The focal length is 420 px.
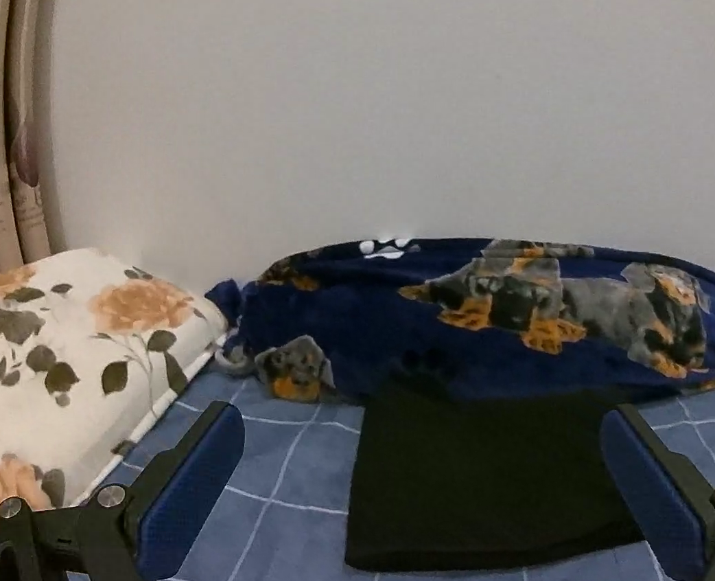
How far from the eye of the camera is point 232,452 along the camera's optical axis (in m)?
0.112

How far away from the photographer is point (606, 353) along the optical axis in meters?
0.441

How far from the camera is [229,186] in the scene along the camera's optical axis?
67.2 centimetres

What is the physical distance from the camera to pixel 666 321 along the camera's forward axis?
43.8cm

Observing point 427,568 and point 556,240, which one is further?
point 556,240

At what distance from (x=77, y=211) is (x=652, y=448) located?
39.02 inches

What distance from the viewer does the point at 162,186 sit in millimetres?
699

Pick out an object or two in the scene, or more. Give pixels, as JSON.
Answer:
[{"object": "floral pillow", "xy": [7, 367]}]

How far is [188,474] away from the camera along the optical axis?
8.7cm

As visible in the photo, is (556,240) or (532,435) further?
(556,240)

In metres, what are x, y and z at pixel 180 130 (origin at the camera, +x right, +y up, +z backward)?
(-0.316, 0.271, -0.655)

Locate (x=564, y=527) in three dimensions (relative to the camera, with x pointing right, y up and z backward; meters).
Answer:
(0.169, -0.206, -0.290)

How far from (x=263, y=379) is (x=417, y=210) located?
331 millimetres

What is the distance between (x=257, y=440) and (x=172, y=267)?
1.389 feet

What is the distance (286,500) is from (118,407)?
0.806 feet

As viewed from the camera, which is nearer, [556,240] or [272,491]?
[272,491]

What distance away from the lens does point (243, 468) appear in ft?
1.411

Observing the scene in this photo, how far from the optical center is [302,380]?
0.536 m
